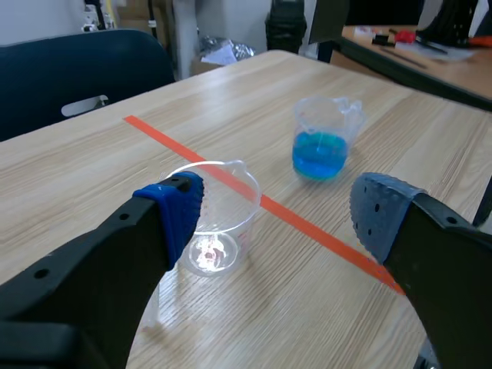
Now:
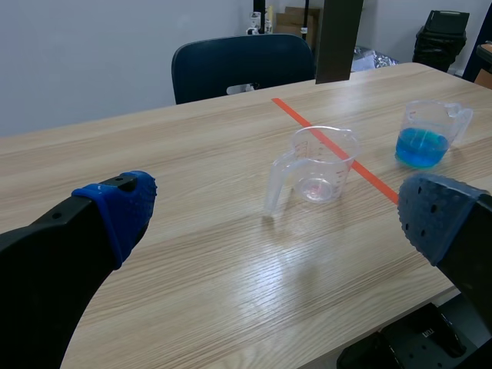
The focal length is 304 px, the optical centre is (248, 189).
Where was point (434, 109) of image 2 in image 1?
[324, 106]
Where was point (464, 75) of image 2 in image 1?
[319, 57]
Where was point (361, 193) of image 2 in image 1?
[272, 237]
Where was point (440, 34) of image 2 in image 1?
[285, 20]
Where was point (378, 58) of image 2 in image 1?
[236, 47]
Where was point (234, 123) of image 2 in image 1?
[73, 166]
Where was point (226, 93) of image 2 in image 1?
[62, 116]
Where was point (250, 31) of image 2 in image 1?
[87, 28]
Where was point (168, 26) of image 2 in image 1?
out of view
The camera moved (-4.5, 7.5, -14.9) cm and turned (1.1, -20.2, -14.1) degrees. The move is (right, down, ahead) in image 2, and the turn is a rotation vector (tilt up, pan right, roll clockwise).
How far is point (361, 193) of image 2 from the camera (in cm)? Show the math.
Same point in image 1: (272, 237)
Lens distortion: small
With the camera's turn undone = (272, 237) rotated by (-1.1, 20.2, 14.1) degrees = (372, 266)
Parallax in y = 266 - 193 = 73 px
Pixels from centre = 266 - 189 = 77 px
Depth = (focal length * move down - pixels from centre * move ahead) / parallax = (304 * 7.5 - 77 * (-14.9)) / 73 = (2280 - (-1147.3)) / 73 = 3427.3 / 73 = 46.9 cm
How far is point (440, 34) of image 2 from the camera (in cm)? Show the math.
Same point in image 1: (285, 20)
Lens distortion: small
With the camera's turn undone = (285, 20) rotated by (-1.1, 20.2, 14.1) degrees = (449, 34)
Parallax in x = 449 - 440 = 9 px, too small to triangulate
Depth by eye ≈ 214.9 cm
